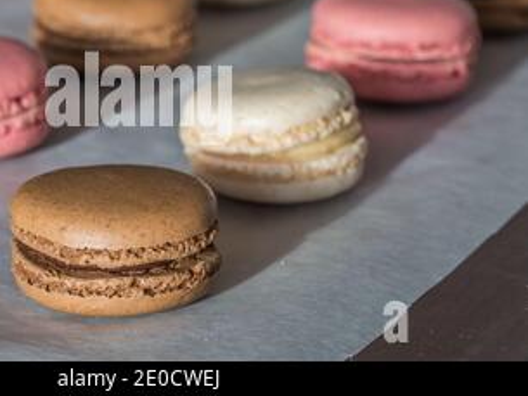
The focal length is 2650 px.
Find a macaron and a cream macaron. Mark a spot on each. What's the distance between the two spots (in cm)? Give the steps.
Macaron: at (115, 239), depth ≈ 58.5 cm
Cream macaron: at (277, 137), depth ≈ 65.1 cm
Offset across the image ≈ 4.5 cm
Depth offset = 65.1 − 58.5 = 6.6 cm
Total distance = √(offset across the image² + depth offset²) = √(4.5² + 6.6²) = 8.0 cm
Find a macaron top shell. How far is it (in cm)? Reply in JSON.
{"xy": [115, 208], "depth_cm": 59.1}
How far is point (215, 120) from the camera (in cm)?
65.4
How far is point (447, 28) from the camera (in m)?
0.708
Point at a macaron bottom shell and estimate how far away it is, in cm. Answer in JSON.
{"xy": [288, 170], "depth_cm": 64.9}
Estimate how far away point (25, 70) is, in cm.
67.6
